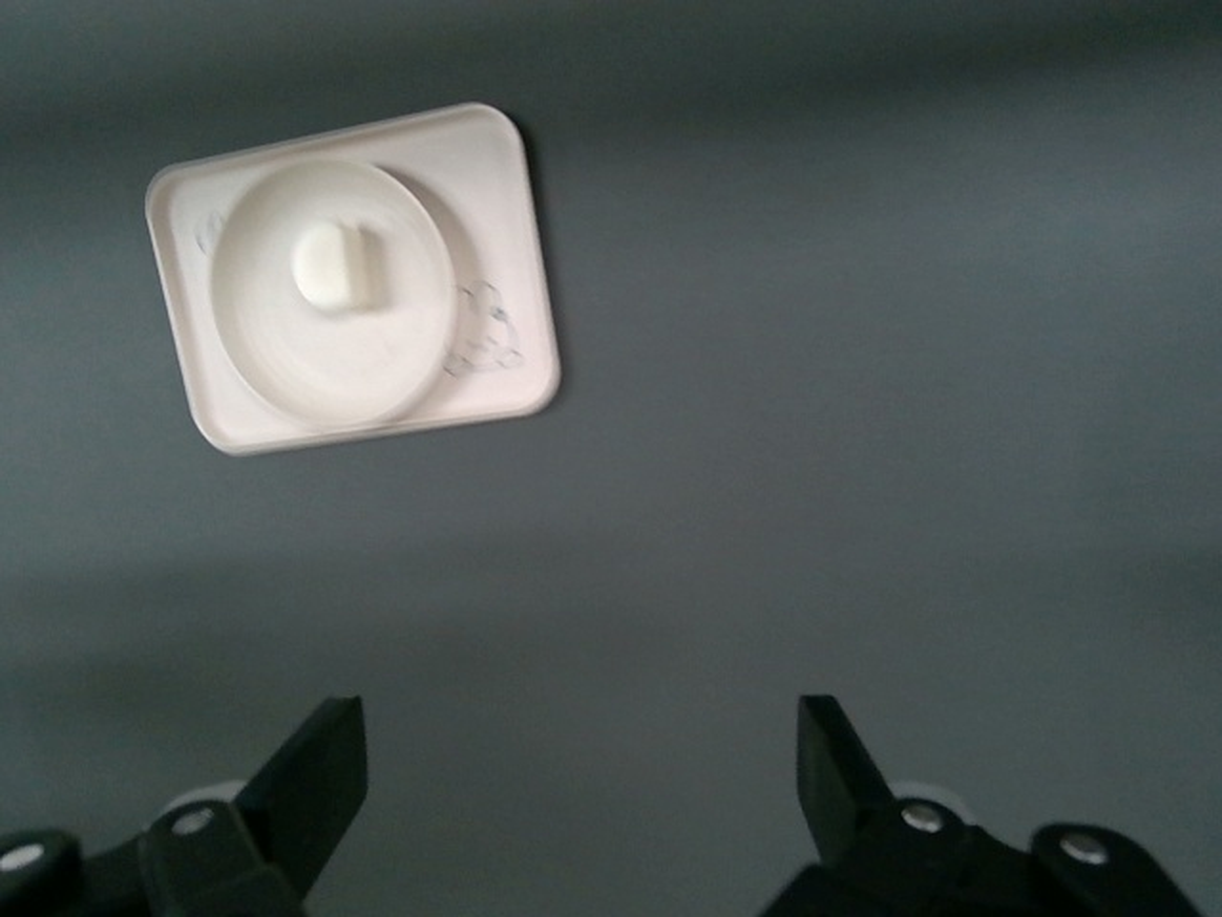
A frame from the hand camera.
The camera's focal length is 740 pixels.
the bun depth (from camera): 20.2 in
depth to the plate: 22.0 in
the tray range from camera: 20.4 in
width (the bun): 2.1 in
